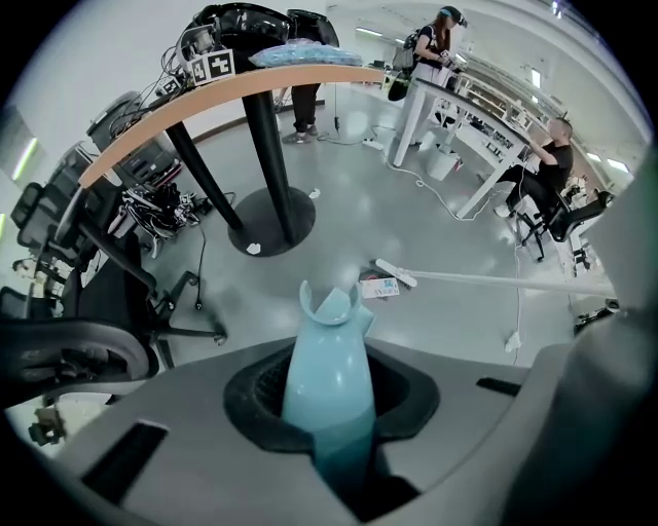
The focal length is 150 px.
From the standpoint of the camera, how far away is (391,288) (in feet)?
2.647

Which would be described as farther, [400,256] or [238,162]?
[238,162]

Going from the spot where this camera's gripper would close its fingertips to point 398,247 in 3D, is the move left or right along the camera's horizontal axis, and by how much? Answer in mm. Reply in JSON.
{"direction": "right", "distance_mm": 429}

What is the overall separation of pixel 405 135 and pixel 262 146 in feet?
4.217

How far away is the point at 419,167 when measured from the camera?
4.348ft

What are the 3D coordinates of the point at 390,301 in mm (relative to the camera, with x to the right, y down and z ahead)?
(330, 215, 780)

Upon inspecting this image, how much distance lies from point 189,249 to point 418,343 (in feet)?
5.032

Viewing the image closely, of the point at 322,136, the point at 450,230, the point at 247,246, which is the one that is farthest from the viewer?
the point at 322,136

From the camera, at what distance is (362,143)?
1.460m

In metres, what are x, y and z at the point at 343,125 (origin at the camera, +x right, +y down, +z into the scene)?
(0.209, -1.793, 1.666)

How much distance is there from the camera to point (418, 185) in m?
1.190

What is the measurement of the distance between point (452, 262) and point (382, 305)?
0.608 m

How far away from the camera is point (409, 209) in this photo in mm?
1058

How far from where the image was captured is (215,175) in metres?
1.201

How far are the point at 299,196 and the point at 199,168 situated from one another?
654mm

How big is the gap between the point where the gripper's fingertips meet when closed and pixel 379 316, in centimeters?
72.5

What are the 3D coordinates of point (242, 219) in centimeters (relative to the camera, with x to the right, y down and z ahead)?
(-58.9, -28.8, 96.9)

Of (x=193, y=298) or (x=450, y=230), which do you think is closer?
(x=193, y=298)

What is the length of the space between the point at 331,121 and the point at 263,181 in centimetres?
151.5

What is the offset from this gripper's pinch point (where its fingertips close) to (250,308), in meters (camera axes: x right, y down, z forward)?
(-0.413, 0.195, 0.633)

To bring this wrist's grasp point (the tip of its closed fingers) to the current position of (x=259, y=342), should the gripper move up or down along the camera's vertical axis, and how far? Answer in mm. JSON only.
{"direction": "down", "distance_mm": 347}

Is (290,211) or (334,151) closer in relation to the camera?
(290,211)

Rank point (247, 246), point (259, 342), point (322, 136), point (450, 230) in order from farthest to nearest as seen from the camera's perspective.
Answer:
point (322, 136) → point (450, 230) → point (247, 246) → point (259, 342)

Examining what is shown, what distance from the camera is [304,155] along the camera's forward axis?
1309mm

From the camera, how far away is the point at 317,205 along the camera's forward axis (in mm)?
1031

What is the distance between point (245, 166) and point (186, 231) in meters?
0.791

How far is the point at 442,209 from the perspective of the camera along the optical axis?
3.558 feet
